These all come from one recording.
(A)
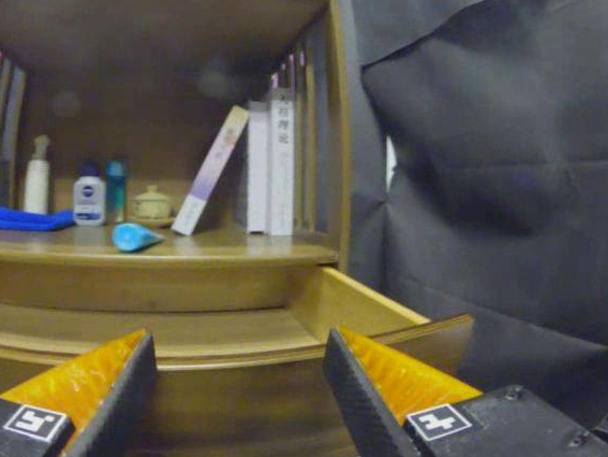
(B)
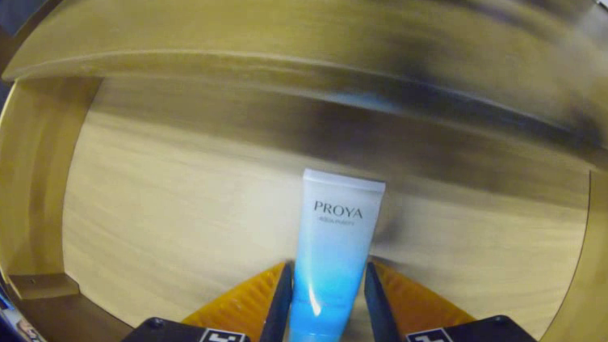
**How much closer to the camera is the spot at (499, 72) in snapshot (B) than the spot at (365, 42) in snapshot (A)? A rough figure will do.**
900 mm.

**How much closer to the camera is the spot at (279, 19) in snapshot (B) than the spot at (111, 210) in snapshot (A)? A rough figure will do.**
426 mm.

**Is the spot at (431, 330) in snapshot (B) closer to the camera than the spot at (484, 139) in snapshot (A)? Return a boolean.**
True

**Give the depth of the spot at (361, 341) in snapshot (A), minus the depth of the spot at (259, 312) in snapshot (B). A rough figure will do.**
54 mm.

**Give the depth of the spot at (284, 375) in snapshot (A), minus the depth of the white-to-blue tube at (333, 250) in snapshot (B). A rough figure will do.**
36 mm.

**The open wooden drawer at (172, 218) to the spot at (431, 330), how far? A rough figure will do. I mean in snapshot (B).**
161 mm.

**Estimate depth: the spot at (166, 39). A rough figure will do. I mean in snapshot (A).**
477 mm.

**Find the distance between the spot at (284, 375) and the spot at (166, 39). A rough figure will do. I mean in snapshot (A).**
601 mm.

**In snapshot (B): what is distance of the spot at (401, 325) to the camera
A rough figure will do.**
70 mm.

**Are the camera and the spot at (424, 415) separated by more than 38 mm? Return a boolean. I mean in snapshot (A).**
True

